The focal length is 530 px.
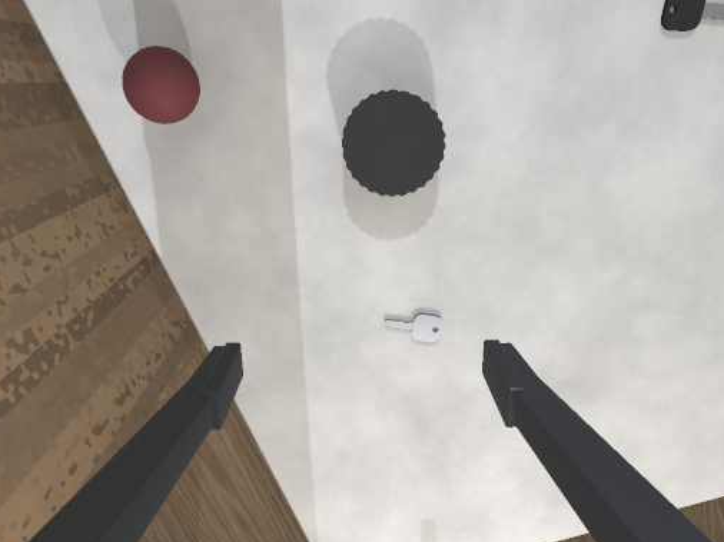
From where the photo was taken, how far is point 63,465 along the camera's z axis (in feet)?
2.16

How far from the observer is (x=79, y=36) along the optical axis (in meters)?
0.29

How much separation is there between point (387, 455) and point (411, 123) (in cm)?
24.4

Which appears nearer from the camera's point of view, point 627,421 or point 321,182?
point 321,182

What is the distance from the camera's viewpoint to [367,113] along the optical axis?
0.941ft

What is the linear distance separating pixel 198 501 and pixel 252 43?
4.365ft

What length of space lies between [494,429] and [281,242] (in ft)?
0.68

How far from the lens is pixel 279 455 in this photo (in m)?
0.39

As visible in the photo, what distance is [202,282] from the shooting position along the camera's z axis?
0.34 metres

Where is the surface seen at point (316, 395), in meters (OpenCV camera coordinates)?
(-0.032, 0.089, 0.377)

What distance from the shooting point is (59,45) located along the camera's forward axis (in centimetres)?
29.4

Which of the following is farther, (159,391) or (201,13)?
(159,391)

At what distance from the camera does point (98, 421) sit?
2.451 feet

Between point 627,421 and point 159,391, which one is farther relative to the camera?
point 159,391

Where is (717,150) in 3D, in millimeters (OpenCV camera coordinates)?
(214, -73, 323)

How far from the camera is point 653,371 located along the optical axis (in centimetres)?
37.5

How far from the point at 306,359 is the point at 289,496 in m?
0.12
